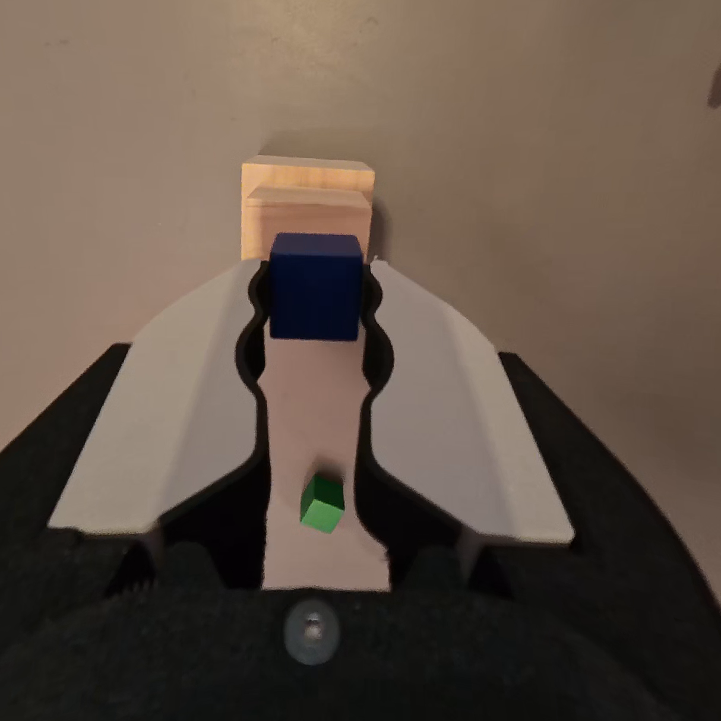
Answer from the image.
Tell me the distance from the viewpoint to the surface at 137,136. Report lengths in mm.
202 mm, roughly.

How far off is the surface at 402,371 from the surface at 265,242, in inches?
Around 3.0 in.

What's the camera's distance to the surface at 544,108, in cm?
Maybe 21.4 cm.

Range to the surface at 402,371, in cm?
The camera is 9.0 cm from the surface at 402,371.

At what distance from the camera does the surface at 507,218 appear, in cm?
About 23.7 cm.

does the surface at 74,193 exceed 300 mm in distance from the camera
no

